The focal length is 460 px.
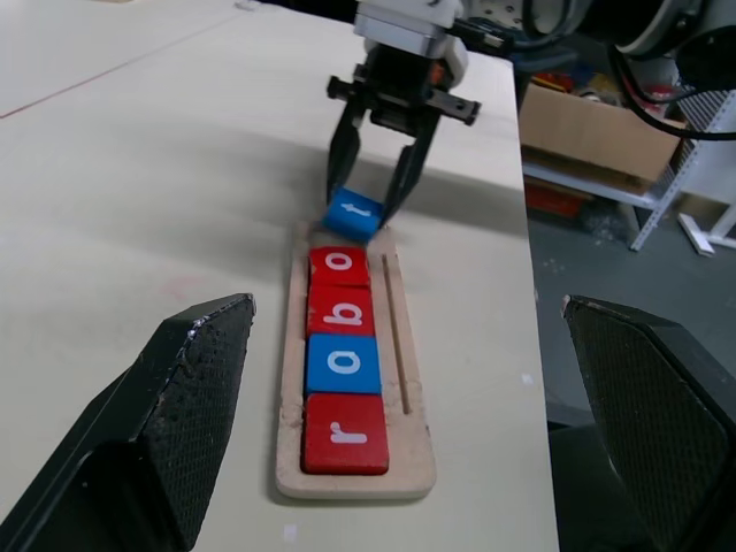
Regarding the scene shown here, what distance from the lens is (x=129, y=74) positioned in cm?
43.6

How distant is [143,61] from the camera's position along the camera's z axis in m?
0.468

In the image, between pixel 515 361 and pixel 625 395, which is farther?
pixel 515 361

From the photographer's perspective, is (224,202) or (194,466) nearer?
(194,466)

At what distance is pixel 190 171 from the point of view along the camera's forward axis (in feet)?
1.057

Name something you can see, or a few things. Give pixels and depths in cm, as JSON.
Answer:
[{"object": "wooden tray", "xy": [409, 346], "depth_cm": 22.8}]

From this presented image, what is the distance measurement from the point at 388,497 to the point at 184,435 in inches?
4.94

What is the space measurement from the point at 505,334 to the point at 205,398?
20.6 centimetres

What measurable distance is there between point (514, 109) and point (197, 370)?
0.569m

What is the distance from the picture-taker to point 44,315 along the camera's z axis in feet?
0.688

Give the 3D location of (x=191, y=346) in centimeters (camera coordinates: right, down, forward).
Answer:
(-2.8, 1.1, 7.1)

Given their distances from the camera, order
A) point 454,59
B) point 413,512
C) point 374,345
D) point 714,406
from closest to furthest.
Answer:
point 714,406, point 413,512, point 374,345, point 454,59

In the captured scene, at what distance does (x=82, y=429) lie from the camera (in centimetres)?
5.8

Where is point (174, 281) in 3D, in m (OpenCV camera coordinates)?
(-0.104, 0.002, 0.241)

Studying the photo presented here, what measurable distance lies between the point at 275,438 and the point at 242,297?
10.4cm

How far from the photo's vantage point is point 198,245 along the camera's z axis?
0.265m

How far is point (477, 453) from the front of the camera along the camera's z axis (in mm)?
194

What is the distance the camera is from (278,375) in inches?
8.10
